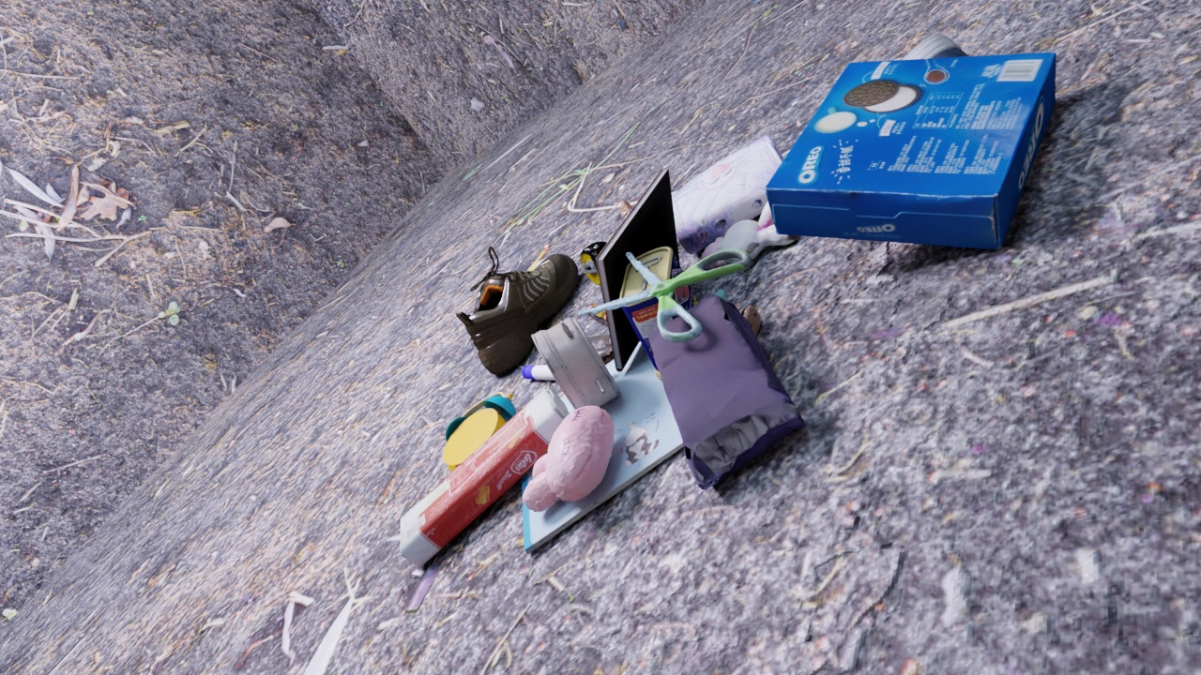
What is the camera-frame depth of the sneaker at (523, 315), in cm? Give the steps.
Edges: (569, 256), (487, 370)
Actual size across the line of sight: about 20.4 cm
Apparent size = sqrt((569 - 487)^2 + (370 - 256)^2) = 140 px
Focal length: about 860 px
Distance = focal length * actual size / apparent size = 860 * 20.4 / 140 = 125.3 cm
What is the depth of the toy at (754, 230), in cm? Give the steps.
Edges: (702, 257), (771, 210)
Actual size across the line of sight: about 9.4 cm
Apparent size = sqrt((771 - 702)^2 + (257 - 210)^2) = 83 px
Distance = focal length * actual size / apparent size = 860 * 9.4 / 83 = 97.4 cm
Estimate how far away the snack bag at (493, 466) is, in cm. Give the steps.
Edges: (401, 553), (564, 403)
Actual size across the line of sight: about 23.4 cm
Apparent size = sqrt((564 - 401)^2 + (553 - 403)^2) = 222 px
Distance = focal length * actual size / apparent size = 860 * 23.4 / 222 = 90.6 cm
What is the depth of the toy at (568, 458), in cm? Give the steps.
Edges: (602, 408), (537, 512)
Actual size across the line of sight: about 11.3 cm
Apparent size = sqrt((602 - 537)^2 + (512 - 408)^2) = 123 px
Distance = focal length * actual size / apparent size = 860 * 11.3 / 123 = 79.0 cm
